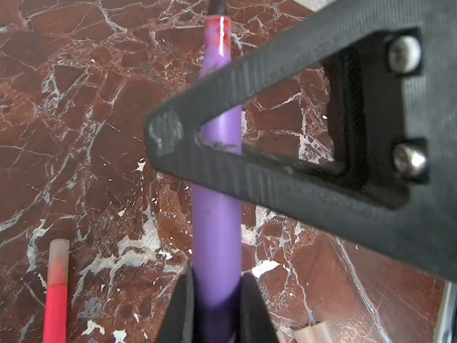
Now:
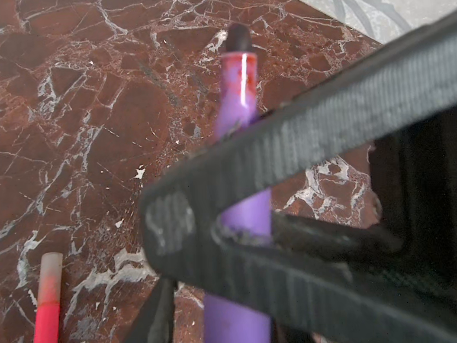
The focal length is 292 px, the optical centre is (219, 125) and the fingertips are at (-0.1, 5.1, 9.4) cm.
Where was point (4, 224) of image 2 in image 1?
[13, 213]
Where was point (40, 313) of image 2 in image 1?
[50, 294]
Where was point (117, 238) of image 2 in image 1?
[119, 226]
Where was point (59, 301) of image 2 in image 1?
[67, 283]
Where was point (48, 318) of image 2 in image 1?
[58, 297]
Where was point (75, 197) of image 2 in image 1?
[79, 188]
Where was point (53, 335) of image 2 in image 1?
[62, 313]
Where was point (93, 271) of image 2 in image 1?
[98, 256]
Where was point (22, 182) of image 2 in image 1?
[29, 174]
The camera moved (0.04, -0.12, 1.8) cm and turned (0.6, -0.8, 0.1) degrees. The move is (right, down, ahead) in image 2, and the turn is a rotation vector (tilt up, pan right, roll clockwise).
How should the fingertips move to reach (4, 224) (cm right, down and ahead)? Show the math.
Same point in image 1: (13, 213)
Lens distortion: small
Corrected for the turn = (13, 213) rotated by (-0.6, 0.8, -0.1) degrees = (19, 216)
Parallax in x = 19 - 4 = 15 px
Pixels from centre = 19 - 219 = -200 px
Depth = (focal length * move right - pixels from centre * move ahead) / parallax = (292 * 0.04 - (-200) * 1.8) / 15 = (11.68 - (-360)) / 15 = 371.68 / 15 = 24.8 cm
Right of the camera ≈ -18.3 cm
Down from the camera ≈ 7.9 cm
From the fingertips = (right, down, depth) - fingertips = (-18.3, 7.9, 24.8) - (-0.1, 5.1, 9.4) = (-18.2, 2.8, 15.4) cm
Between the fingers? no
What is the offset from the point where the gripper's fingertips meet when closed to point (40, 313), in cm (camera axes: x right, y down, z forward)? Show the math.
Same point in image 1: (50, 294)
Lens distortion: small
Corrected for the turn = (50, 294) rotated by (-0.6, 0.8, -0.1) degrees = (55, 297)
Parallax in y = 297 - 313 = -16 px
Pixels from centre = 297 - 125 = 172 px
Depth = (focal length * move down - pixels from centre * move ahead) / parallax = (292 * (-0.12) - 172 * 1.8) / (-16) = (-35.04 - 309.6) / (-16) = -344.64 / (-16) = 21.5 cm
Right of the camera ≈ -13.2 cm
Down from the camera ≈ 13.0 cm
From the fingertips = (right, down, depth) - fingertips = (-13.2, 13.0, 21.5) - (-0.1, 5.1, 9.4) = (-13.1, 7.9, 12.1) cm
Between the fingers? no
